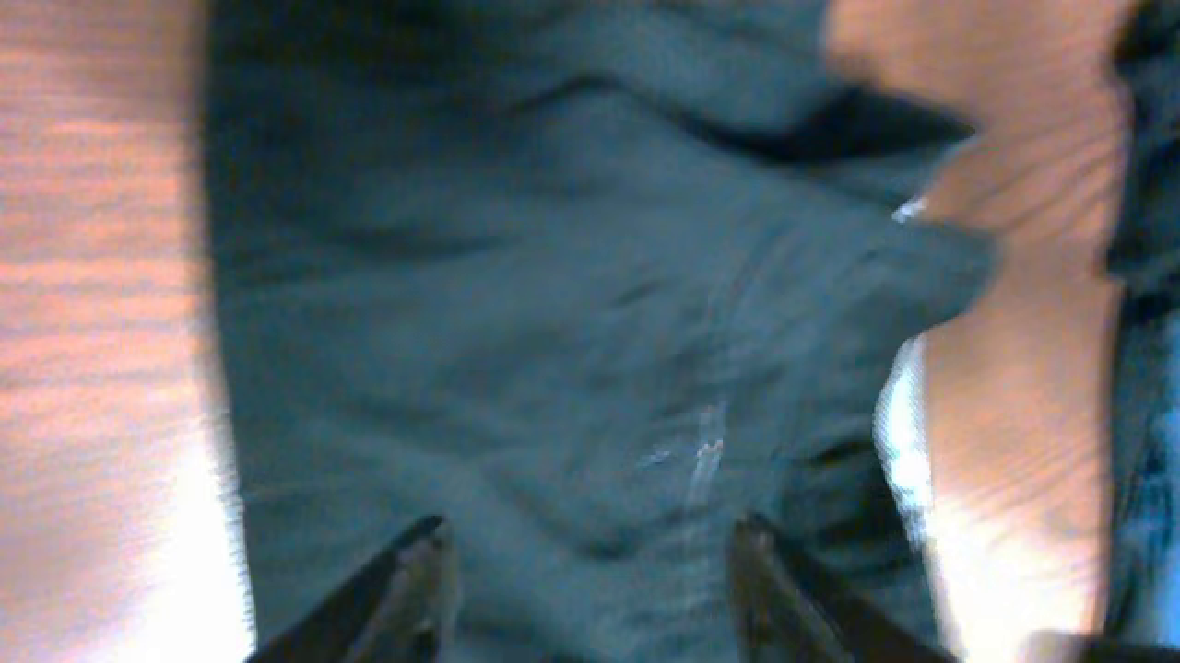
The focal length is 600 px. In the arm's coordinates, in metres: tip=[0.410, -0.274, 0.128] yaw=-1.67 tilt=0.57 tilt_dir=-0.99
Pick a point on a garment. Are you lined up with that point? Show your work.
Garment: pixel (579, 288)
Spot straight below the gripper: (425, 391)
Error right in the picture: about 0.058 m
Error up in the picture: about 0.036 m
Picture right, in the arm's axes = (cos(yaw), sin(yaw)) = (cos(-1.67), sin(-1.67)) = (-0.099, -0.995)
Picture up, in the arm's axes = (-sin(yaw), cos(yaw)) = (0.995, -0.099)
Move = error right * picture right + error up * picture up = 0.058 * (-0.099, -0.995) + 0.036 * (0.995, -0.099) = (0.030, -0.061) m
Goal = tip + move = (0.410, -0.274) + (0.030, -0.061) = (0.440, -0.335) m
Length of the move = sqrt(0.030^2 + (-0.061)^2) = 0.068 m
Lined up (within 0.02 m)? 0.068 >= 0.02, so no
